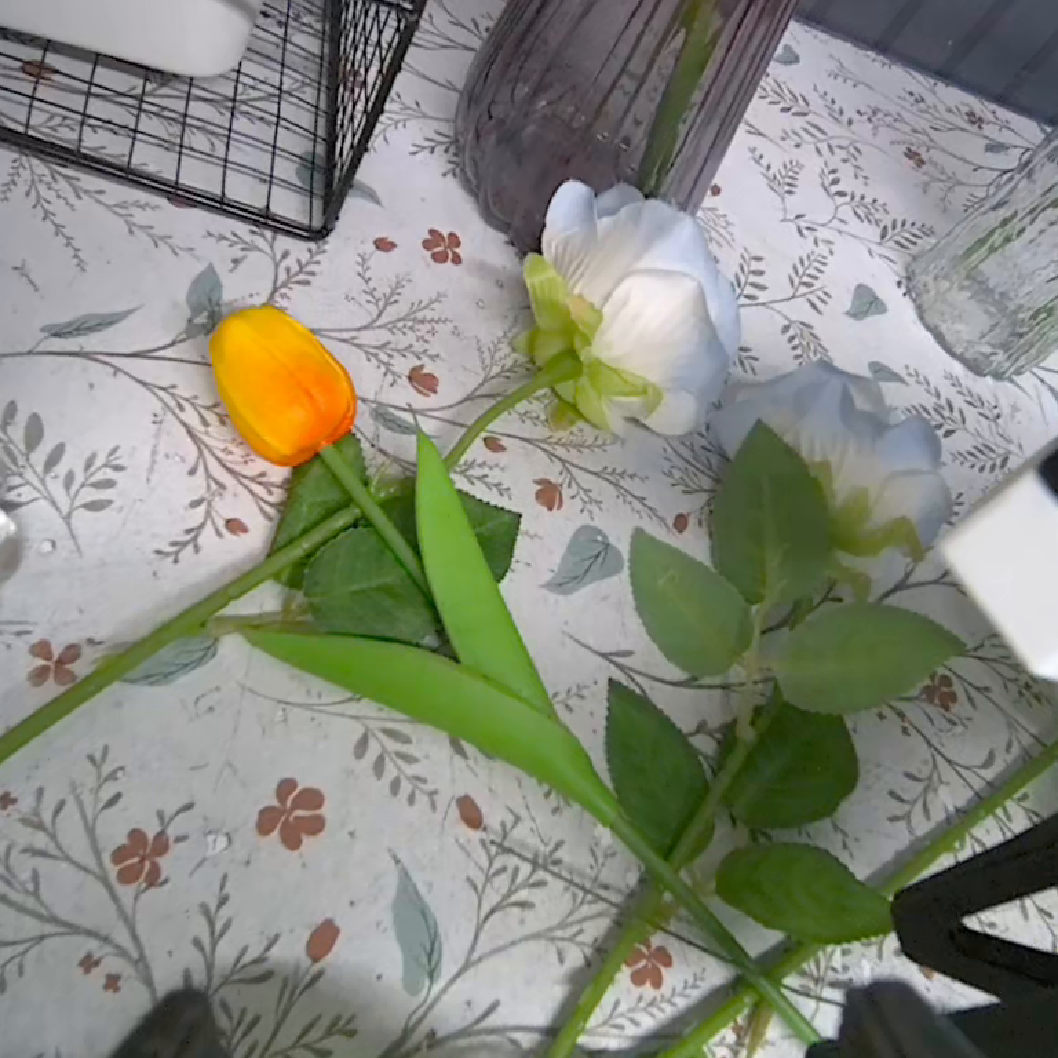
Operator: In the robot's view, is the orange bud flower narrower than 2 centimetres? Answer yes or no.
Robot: no
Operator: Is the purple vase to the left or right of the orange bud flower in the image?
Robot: right
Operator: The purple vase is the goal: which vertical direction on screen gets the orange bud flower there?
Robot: up
